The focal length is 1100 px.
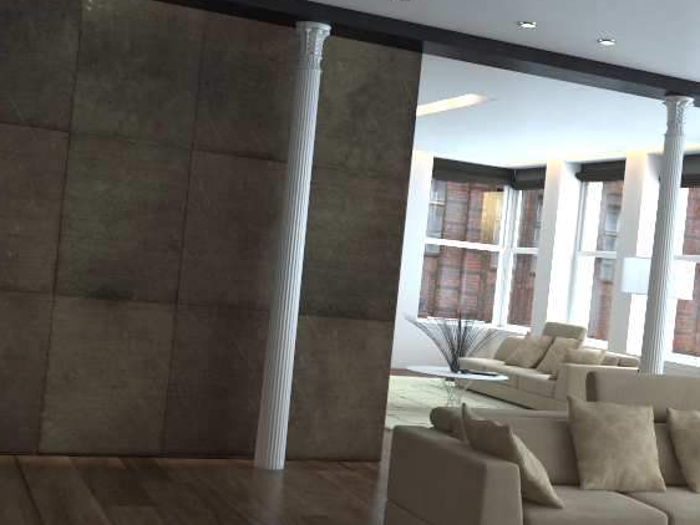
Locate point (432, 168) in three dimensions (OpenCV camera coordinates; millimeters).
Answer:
(1166, -1321, 15494)

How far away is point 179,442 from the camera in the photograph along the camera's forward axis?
287 inches

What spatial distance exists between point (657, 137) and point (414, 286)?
4.92 metres

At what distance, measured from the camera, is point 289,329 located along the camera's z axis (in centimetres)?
719

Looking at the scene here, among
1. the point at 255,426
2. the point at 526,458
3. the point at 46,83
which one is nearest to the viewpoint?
the point at 526,458

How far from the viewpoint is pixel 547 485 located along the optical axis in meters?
4.78

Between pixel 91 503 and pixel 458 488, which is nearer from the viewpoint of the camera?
pixel 458 488

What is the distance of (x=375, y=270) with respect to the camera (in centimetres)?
772

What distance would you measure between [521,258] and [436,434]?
10.6 meters

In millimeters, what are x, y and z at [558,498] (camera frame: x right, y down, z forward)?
(923, 1047, 4822)

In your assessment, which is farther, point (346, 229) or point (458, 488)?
point (346, 229)

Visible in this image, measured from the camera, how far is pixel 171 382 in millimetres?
7248

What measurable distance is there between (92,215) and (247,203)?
98 cm

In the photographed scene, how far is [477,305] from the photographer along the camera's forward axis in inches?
628

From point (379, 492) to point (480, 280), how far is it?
9.43 meters

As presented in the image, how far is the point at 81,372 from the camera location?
705cm

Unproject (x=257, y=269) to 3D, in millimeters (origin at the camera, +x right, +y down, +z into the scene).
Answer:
(-611, 46, 7424)

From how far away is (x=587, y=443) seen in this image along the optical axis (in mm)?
5349

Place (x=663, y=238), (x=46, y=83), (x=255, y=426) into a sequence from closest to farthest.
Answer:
(x=46, y=83) → (x=255, y=426) → (x=663, y=238)

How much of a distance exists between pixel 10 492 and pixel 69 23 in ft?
9.37

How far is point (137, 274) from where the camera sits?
7152mm

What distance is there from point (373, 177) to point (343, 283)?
76 cm
